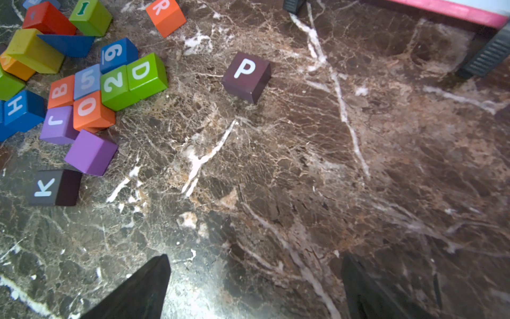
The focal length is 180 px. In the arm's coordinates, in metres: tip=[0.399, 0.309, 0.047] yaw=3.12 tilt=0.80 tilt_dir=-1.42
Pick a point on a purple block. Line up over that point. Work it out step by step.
Purple block: at (91, 153)
Where the gripper would land: (260, 257)
Gap right in the picture: about -0.144 m
Gap up in the picture: about 0.072 m
Picture right, in the arm's axes = (cos(yaw), sin(yaw)) = (cos(3.12), sin(3.12)) = (-1.000, 0.022)
Picture up, in the arm's axes = (-sin(yaw), cos(yaw)) = (-0.022, -1.000)
Move = gap right * picture right + gap up * picture up = -0.144 * (-1.000, 0.022) + 0.072 * (-0.022, -1.000) = (0.142, -0.075) m
New position = tip + move = (0.399, 0.309) + (0.142, -0.075) = (0.541, 0.234) m
Distance to move = sqrt(0.142^2 + (-0.075)^2) = 0.161 m
Lined up to begin with (within 0.02 m)? 0.161 >= 0.02, so no
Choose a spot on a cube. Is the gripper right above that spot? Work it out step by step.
Cube: at (55, 188)
Where the gripper would land: (260, 257)
Gap right in the picture: about -0.172 m
Gap up in the picture: about 0.045 m
Picture right, in the arm's axes = (cos(yaw), sin(yaw)) = (cos(3.12), sin(3.12)) = (-1.000, 0.022)
Picture up, in the arm's axes = (-sin(yaw), cos(yaw)) = (-0.022, -1.000)
Move = gap right * picture right + gap up * picture up = -0.172 * (-1.000, 0.022) + 0.045 * (-0.022, -1.000) = (0.171, -0.049) m
New position = tip + move = (0.399, 0.309) + (0.171, -0.049) = (0.570, 0.260) m
Distance to move = sqrt(0.171^2 + (-0.049)^2) = 0.178 m
Lined up (within 0.02 m)? 0.178 >= 0.02, so no
